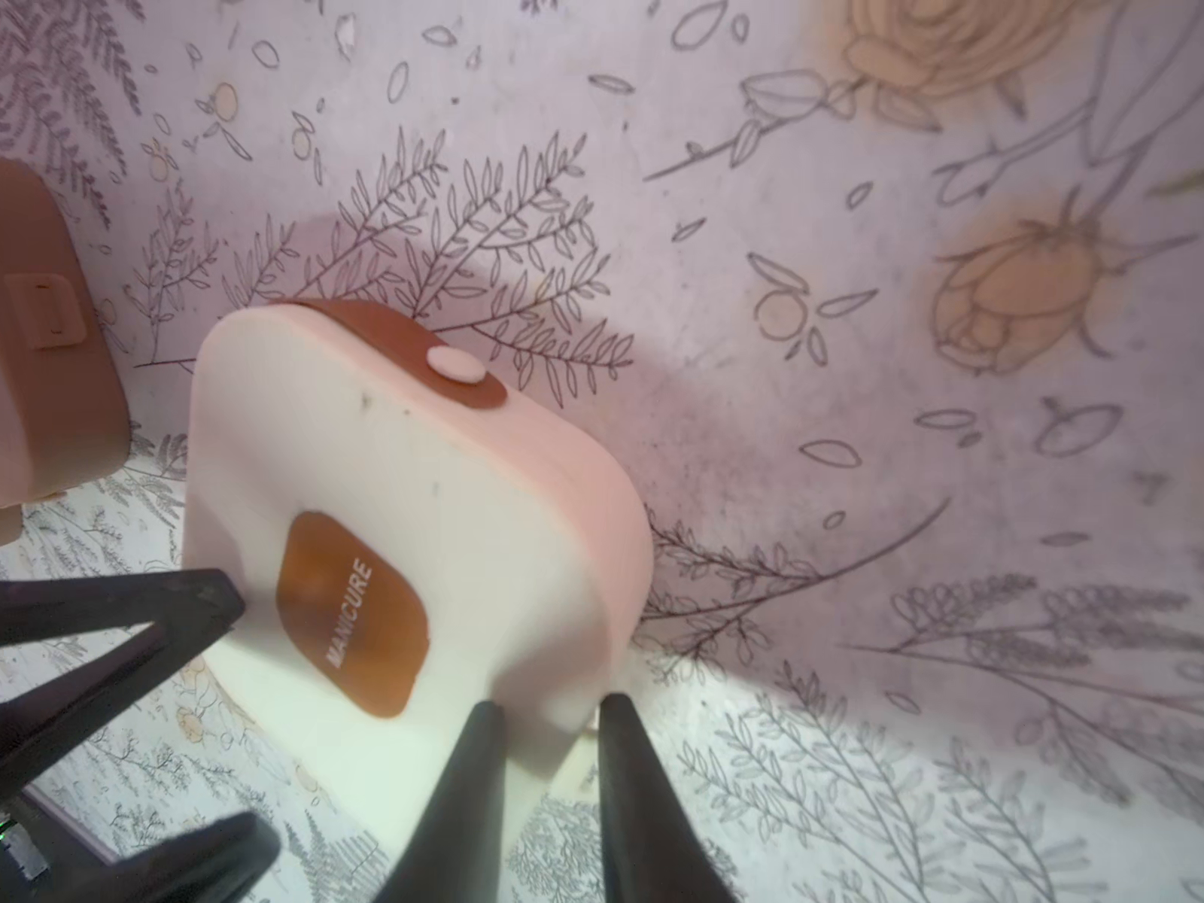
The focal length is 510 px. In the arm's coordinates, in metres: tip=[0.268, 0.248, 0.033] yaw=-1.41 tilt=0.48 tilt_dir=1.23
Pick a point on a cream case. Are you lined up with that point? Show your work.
Cream case: pixel (429, 485)
Where the gripper would land: (552, 734)
Offset right in the picture ≈ -0.024 m
Offset up in the picture ≈ 0.042 m
Picture right, in the arm's axes = (cos(yaw), sin(yaw)) = (cos(-1.41), sin(-1.41)) = (0.160, -0.987)
Picture up, in the arm's axes = (-sin(yaw), cos(yaw)) = (0.987, 0.160)
Move = offset right × picture right + offset up × picture up = -0.024 × (0.160, -0.987) + 0.042 × (0.987, 0.160) = (0.038, 0.030) m
Goal = tip + move = (0.268, 0.248) + (0.038, 0.030) = (0.306, 0.278) m
Length of the move = √(0.038² + 0.030²) = 0.048 m
Lined up (within 0.02 m)? 0.048 ≥ 0.02, so no
